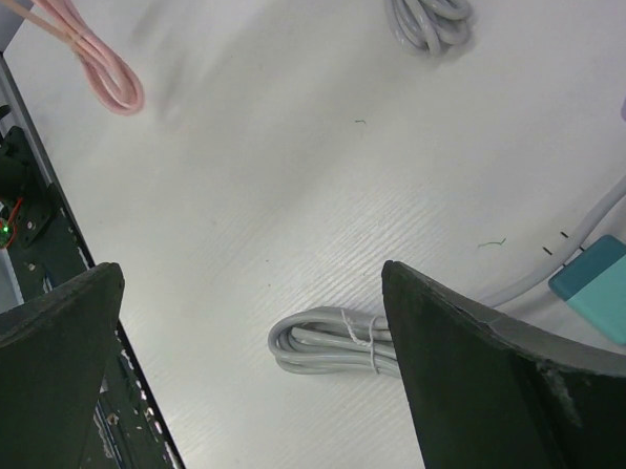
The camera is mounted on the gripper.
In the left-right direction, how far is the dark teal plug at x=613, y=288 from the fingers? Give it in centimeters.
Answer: right by 18.8
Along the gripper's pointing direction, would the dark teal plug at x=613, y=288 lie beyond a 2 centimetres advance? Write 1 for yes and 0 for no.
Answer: 1
